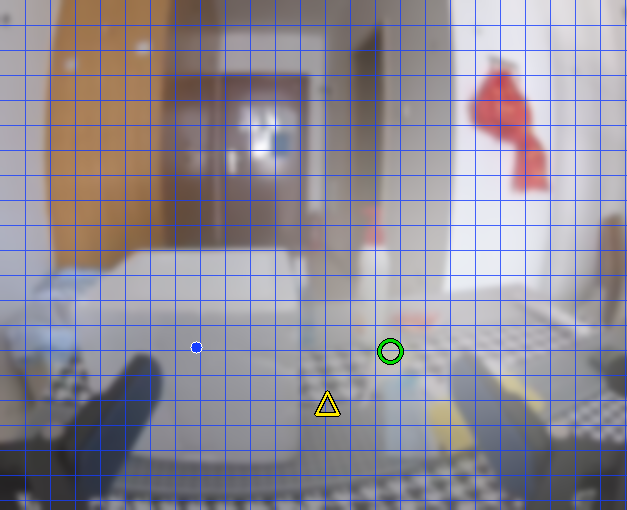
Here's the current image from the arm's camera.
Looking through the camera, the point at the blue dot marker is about 23 cm away.
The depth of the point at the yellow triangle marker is 37 cm.
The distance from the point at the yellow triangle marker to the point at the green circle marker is 11 cm.
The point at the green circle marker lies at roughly 42 cm from the camera.
